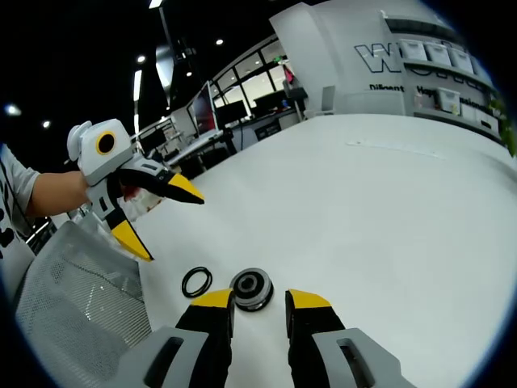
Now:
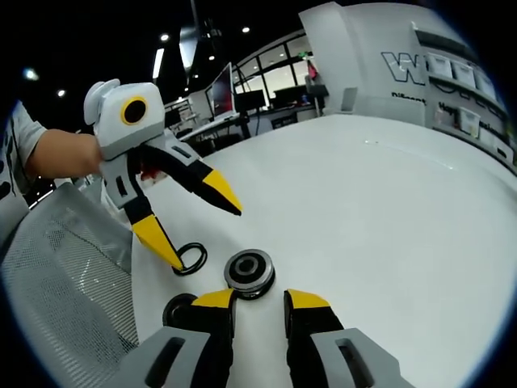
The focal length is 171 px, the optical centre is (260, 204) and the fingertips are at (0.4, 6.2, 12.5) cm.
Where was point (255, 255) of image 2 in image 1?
[254, 273]
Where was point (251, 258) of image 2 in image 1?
[251, 276]
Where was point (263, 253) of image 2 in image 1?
[261, 271]
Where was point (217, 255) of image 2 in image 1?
[221, 275]
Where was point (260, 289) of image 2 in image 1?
[260, 302]
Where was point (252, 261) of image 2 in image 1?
[252, 279]
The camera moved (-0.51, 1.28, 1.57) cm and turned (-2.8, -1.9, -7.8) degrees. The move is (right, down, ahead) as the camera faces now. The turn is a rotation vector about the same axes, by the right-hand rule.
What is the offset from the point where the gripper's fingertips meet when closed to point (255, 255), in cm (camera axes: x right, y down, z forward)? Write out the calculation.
Match in image 1: (254, 273)
Lens distortion: small
With the camera's turn undone = (254, 273) rotated by (2.8, 1.9, 7.8) degrees = (251, 262)
Parallax in y = 262 - 255 = 7 px, too small to triangulate
Estimated depth ≈ 14.0 cm
Right of the camera = (x - centre x) · depth / focal length = (255 - 260) · 14.0 / 171 = -0.4 cm
Down from the camera = (y - centre y) · depth / focal length = (255 - 204) · 14.0 / 171 = 4.2 cm
Offset = (right, down, depth) - fingertips = (-0.4, 4.2, 14.0) - (0.4, 6.2, 12.5) = (-0.8, -2.0, 1.5) cm
Between the fingers? no
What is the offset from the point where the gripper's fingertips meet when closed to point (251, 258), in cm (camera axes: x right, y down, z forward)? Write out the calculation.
Match in image 1: (251, 276)
Lens distortion: small
With the camera's turn undone = (251, 276) rotated by (2.8, 1.9, 7.8) degrees = (248, 265)
Parallax in y = 265 - 258 = 7 px, too small to triangulate
Estimated depth ≈ 13.7 cm
Right of the camera = (x - centre x) · depth / focal length = (251 - 260) · 13.7 / 171 = -0.7 cm
Down from the camera = (y - centre y) · depth / focal length = (258 - 204) · 13.7 / 171 = 4.3 cm
Offset = (right, down, depth) - fingertips = (-0.7, 4.3, 13.7) - (0.4, 6.2, 12.5) = (-1.1, -1.9, 1.2) cm
Between the fingers? maybe
